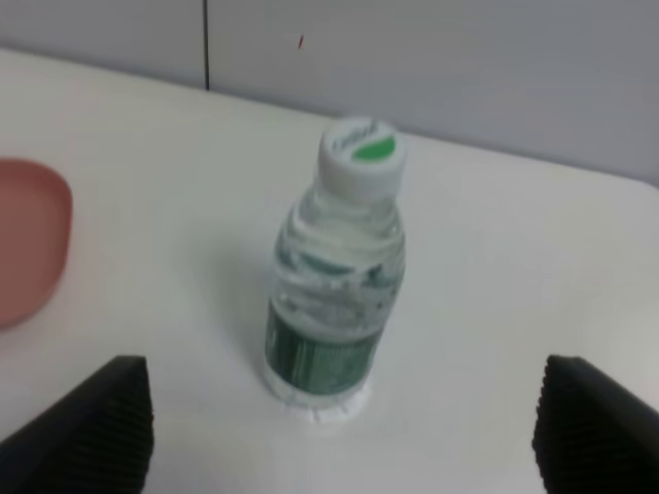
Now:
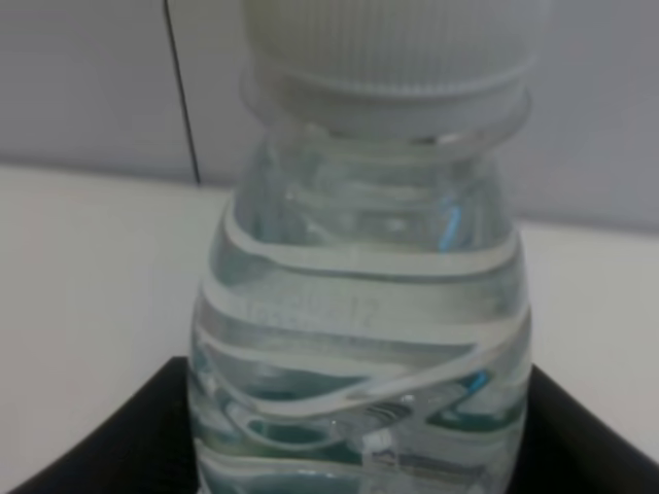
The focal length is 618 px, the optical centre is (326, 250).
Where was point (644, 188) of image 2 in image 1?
[521, 124]
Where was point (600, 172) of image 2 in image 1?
[494, 110]
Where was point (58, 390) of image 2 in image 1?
[124, 224]
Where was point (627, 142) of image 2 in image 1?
[514, 92]
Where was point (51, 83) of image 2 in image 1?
out of view
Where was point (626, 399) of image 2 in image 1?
[483, 257]
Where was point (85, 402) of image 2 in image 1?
[145, 233]
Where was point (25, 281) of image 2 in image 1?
[79, 144]
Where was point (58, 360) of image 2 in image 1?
[119, 204]
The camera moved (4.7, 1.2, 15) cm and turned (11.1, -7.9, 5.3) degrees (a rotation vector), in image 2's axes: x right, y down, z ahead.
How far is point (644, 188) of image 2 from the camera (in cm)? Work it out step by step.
In image 1: (521, 124)
Lens distortion: small
Corrected for the turn = (521, 124) rotated by (-11.1, 7.9, -5.3) degrees = (606, 220)
Disparity in x = 606 - 644 = -38 px
Pixels from centre = 606 - 326 = 280 px
Depth = (focal length × move right - pixels from centre × move ahead) / disparity = (618 × 4.7 - 280 × 15) / (-38) = (2904.6 - 4200) / (-38) = -1295.4 / (-38) = 34.1 cm
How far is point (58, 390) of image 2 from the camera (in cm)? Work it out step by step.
In image 1: (124, 224)
Lens distortion: small
Corrected for the turn = (124, 224) rotated by (-11.1, 7.9, -5.3) degrees = (217, 358)
Disparity in x = 217 - 58 = 159 px
Pixels from centre = 217 - 326 = -109 px
Depth = (focal length × move right - pixels from centre × move ahead) / disparity = (618 × 4.7 - (-109) × 15) / 159 = (2904.6 - (-1635)) / 159 = 4539.6 / 159 = 28.6 cm
